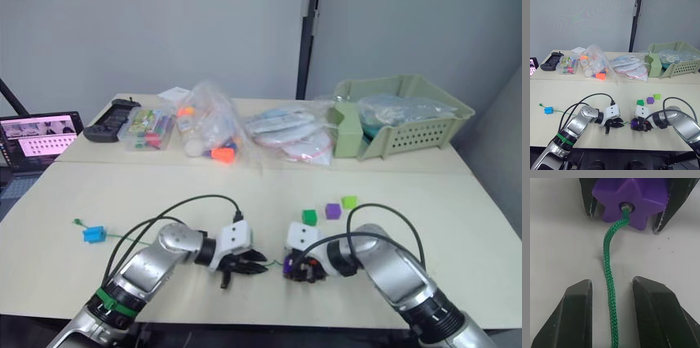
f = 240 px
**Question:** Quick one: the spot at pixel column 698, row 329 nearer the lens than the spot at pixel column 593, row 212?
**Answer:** yes

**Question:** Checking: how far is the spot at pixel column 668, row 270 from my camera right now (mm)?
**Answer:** 111

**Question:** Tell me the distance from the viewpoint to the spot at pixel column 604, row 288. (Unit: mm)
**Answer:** 102

